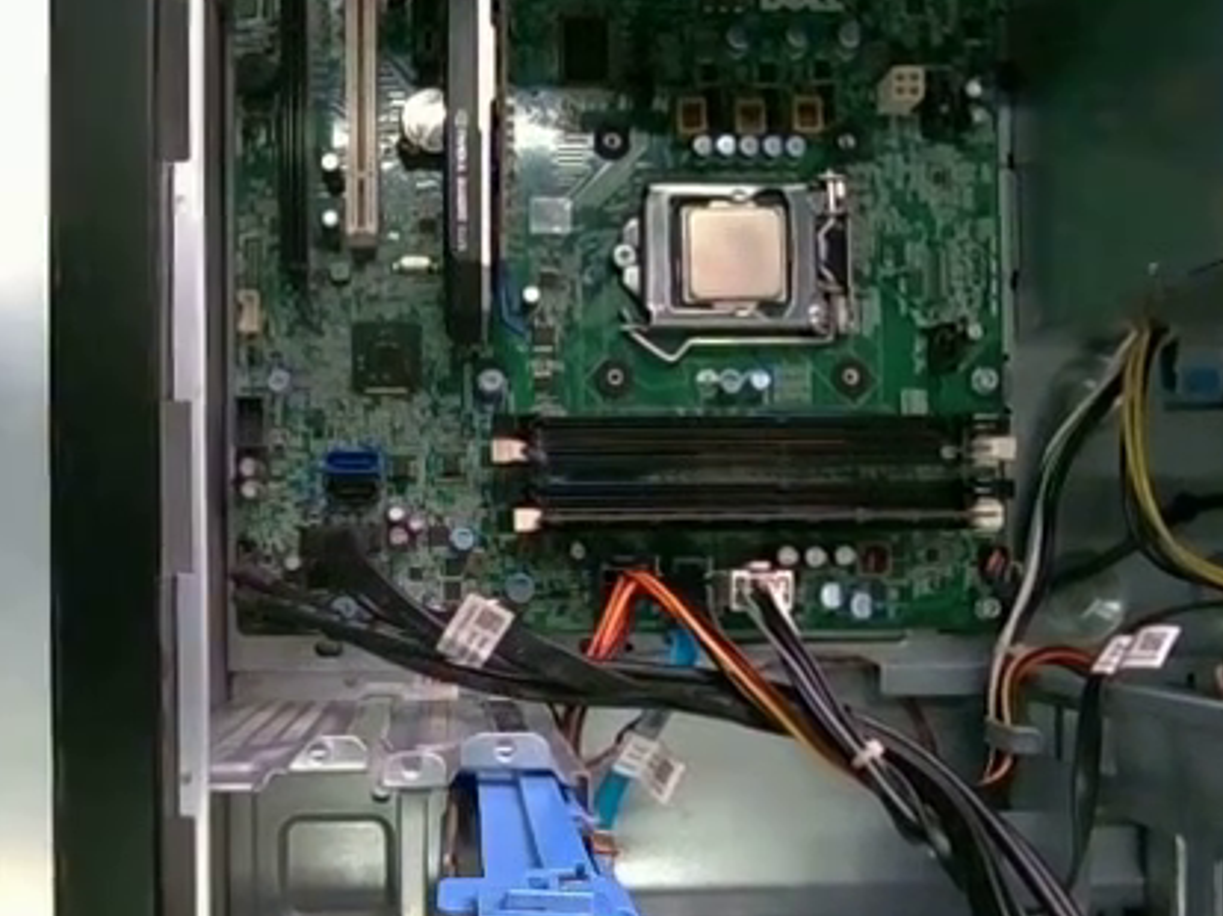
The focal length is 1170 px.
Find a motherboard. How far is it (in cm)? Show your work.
Location: (618, 175)
Edge pixels: (235, 245), (1000, 253)
Size in the image = √((1000 - 235)² + (253 - 245)²) = 765 px
True size ≈ 24.3 cm
Depth = focal length × true size / size in the image = 1170 × 24.3 / 765 = 37.2 cm
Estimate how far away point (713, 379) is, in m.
0.368
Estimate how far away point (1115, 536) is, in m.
0.380
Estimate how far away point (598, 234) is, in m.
0.368
